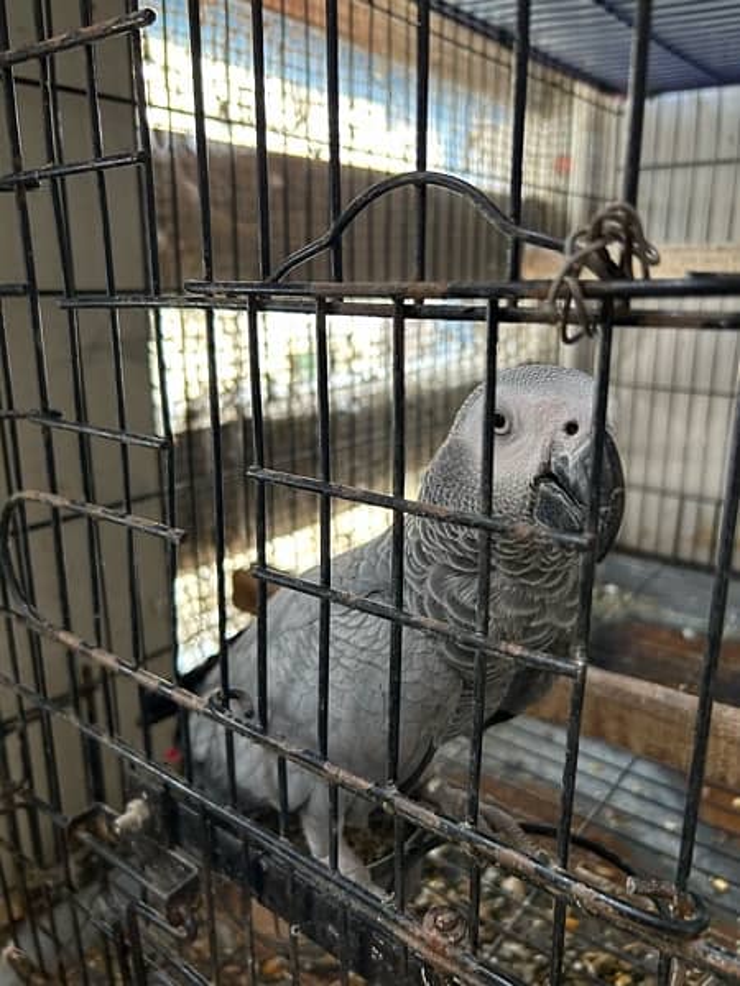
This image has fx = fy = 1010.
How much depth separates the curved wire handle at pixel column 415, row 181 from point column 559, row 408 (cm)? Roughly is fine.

approx. 8 cm

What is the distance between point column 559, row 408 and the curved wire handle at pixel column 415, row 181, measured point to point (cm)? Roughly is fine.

approx. 13 cm

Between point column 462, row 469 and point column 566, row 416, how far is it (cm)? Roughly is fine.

approx. 7 cm

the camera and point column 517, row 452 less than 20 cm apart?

no

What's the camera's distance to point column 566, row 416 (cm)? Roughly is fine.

approx. 46 cm

